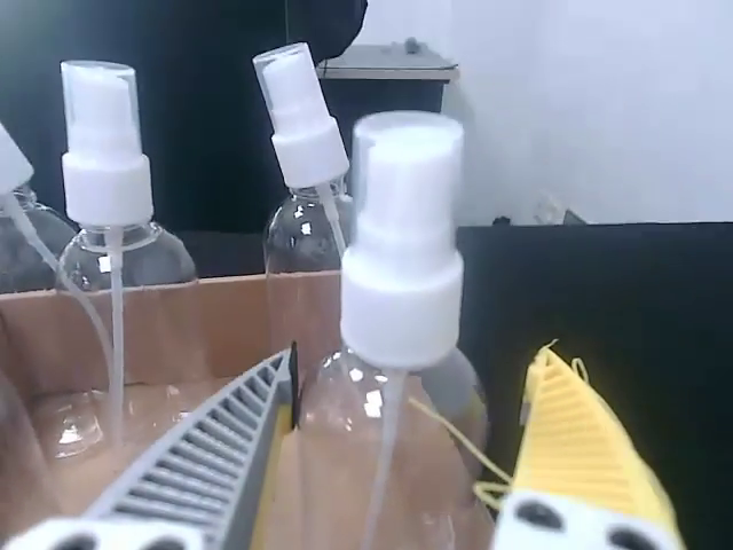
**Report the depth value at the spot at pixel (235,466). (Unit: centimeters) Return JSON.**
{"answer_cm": 9.1}

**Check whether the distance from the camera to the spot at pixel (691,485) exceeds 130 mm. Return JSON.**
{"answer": true}

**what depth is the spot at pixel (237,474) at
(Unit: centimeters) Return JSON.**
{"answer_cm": 8.9}

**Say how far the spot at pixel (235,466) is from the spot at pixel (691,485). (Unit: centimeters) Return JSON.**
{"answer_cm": 25.4}

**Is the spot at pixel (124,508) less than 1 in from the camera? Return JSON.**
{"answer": false}

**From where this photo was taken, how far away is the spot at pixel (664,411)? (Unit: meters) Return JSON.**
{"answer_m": 0.305}

